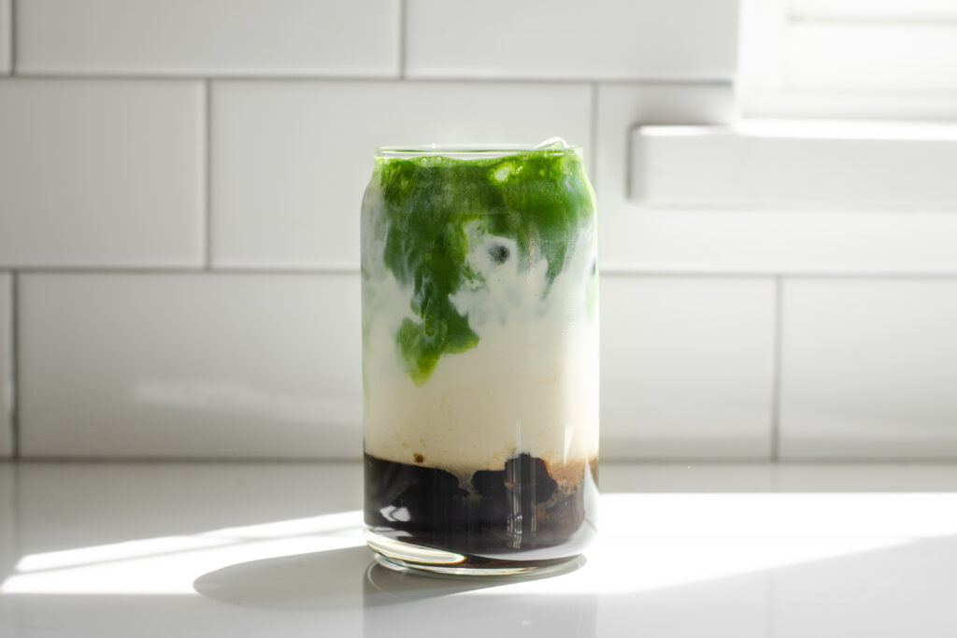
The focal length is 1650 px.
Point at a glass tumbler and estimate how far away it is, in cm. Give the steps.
Pixel: (480, 357)
Edges: (480, 150), (480, 571)
Span in the image = 571 - 150 = 421 px
Real span ≈ 13.2 cm
Depth = focal length * real span / span in the image = 1650 * 13.2 / 421 = 51.7 cm
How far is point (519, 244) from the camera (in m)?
0.508
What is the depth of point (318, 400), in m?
0.699
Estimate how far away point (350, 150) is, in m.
0.684
